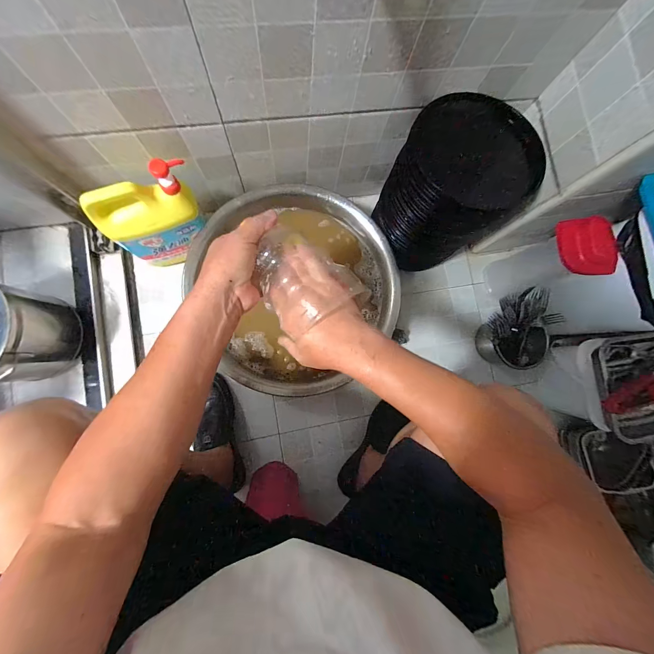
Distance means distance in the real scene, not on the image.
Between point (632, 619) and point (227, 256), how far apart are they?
0.416 metres

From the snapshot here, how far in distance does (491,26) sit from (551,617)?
0.659 m

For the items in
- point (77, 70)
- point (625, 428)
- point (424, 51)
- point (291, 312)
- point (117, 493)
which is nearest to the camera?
point (117, 493)

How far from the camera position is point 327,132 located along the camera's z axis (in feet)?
1.865

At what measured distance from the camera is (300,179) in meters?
0.691

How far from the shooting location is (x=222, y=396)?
70.4cm

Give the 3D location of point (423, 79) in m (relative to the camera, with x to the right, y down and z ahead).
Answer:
(0.157, -0.404, 0.482)

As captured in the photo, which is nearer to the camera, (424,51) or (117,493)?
(117,493)

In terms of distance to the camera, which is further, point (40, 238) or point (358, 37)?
point (40, 238)

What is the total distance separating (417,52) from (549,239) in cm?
50.5

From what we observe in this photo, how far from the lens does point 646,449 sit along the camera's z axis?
67.3 cm

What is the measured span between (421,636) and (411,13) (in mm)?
662

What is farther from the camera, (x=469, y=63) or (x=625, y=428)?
(x=625, y=428)

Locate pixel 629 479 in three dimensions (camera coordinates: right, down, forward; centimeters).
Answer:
(72.6, 36.5, 70.8)

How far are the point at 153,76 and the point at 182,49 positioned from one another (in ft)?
0.201

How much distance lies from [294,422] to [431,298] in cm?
50.7

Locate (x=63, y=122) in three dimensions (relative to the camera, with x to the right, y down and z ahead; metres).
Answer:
(-0.406, -0.315, 0.455)

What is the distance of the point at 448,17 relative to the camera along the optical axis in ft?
1.306

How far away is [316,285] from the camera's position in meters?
0.362

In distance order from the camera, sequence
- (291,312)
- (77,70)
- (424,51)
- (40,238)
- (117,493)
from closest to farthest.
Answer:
(117,493)
(291,312)
(77,70)
(424,51)
(40,238)

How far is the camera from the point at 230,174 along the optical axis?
66.3 centimetres

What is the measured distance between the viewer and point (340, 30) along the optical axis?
1.281 feet

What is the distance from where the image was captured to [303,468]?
741 mm
